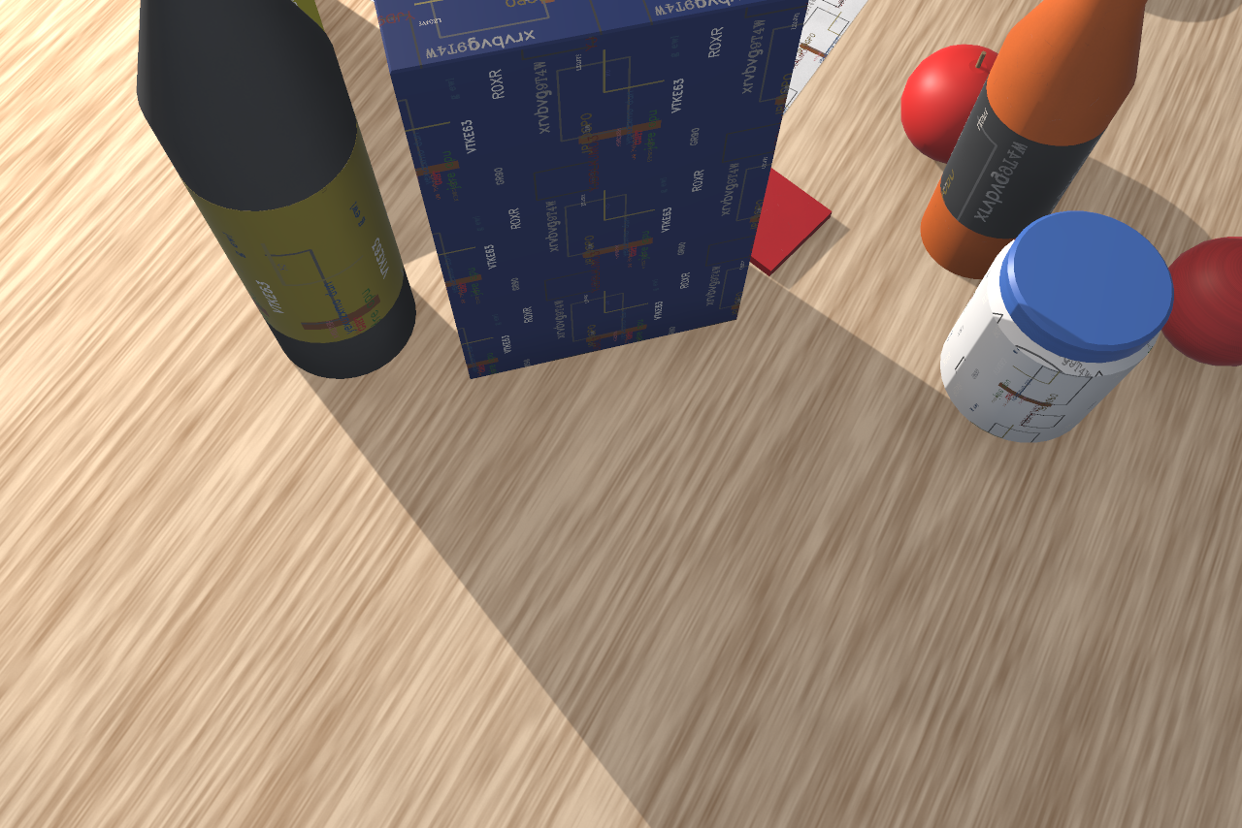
the jar at (1056,326) depth value (m): 0.46
proximity winner the spot at (972,70) vs the spot at (247,798): spot at (247,798)
distance camera to the spot at (200,59) (m): 0.36
depth at the spot at (674,751) (m): 0.48
